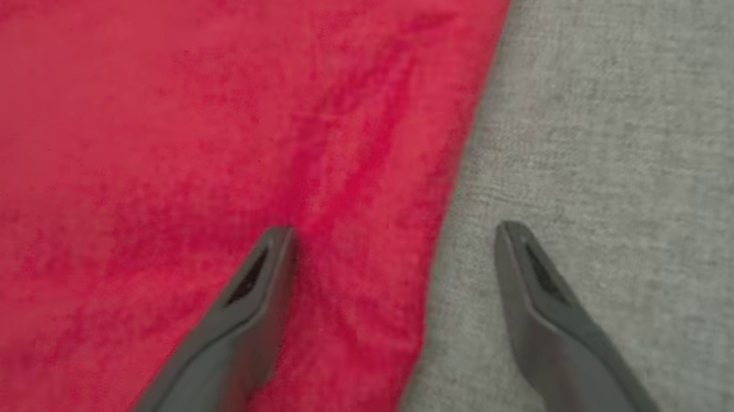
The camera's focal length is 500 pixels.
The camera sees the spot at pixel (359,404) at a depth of 87 mm.
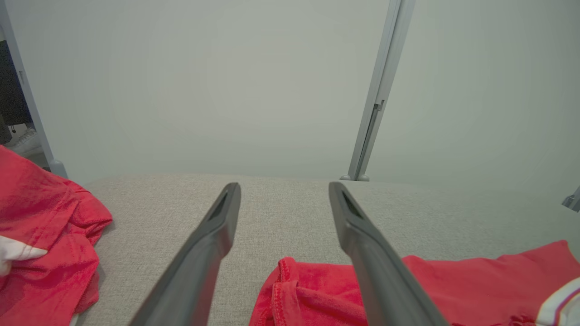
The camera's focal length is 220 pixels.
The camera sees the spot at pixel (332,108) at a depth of 678 mm.
